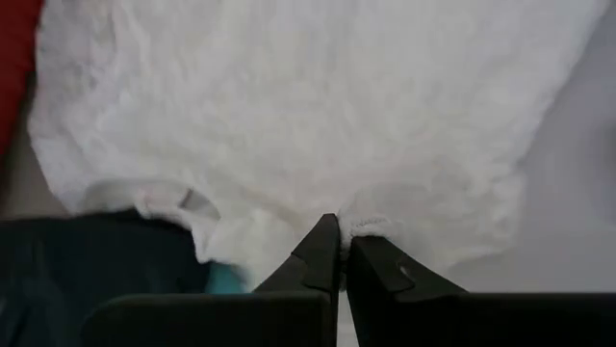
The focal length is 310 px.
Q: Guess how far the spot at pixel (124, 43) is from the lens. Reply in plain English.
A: Looking through the camera, the spot at pixel (124, 43) is about 359 mm away.
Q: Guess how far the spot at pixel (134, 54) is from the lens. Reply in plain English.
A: Looking through the camera, the spot at pixel (134, 54) is about 355 mm away.
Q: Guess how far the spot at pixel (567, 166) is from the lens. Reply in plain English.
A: Looking through the camera, the spot at pixel (567, 166) is about 264 mm away.
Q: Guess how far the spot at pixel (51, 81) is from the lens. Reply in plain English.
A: Looking through the camera, the spot at pixel (51, 81) is about 375 mm away.
